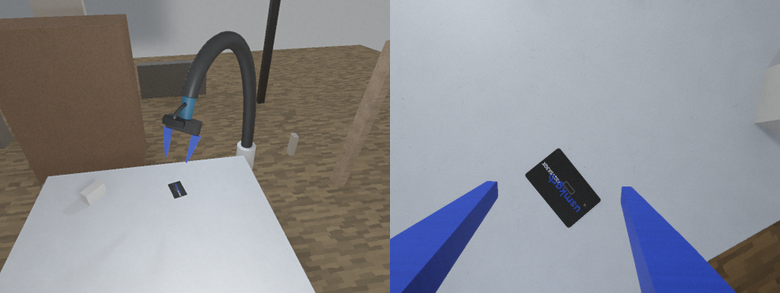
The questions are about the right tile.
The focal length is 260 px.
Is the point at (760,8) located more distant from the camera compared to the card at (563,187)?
yes
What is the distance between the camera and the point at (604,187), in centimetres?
32.8 cm
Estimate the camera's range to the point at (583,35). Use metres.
0.331 m
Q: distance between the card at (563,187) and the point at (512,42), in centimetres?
19.0 cm
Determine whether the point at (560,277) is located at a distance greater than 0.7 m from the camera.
no
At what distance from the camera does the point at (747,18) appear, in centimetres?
36.7 cm
